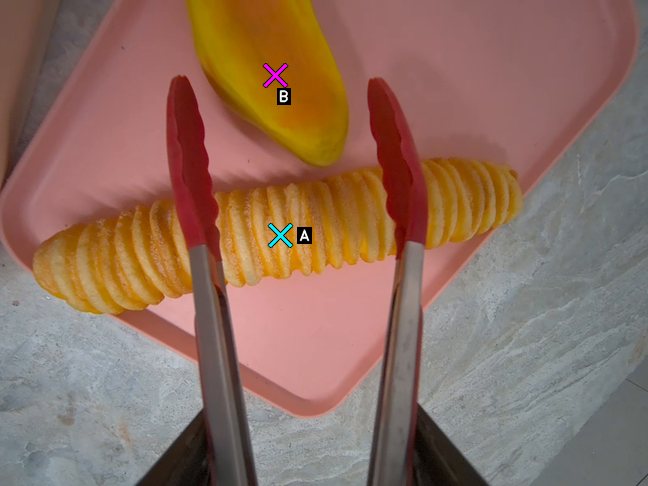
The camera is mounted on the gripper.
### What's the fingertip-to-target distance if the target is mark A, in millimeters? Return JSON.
{"answer_mm": 97}

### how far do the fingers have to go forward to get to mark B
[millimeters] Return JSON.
{"answer_mm": 92}

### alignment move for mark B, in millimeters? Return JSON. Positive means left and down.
{"left_mm": 19, "down_mm": -102}

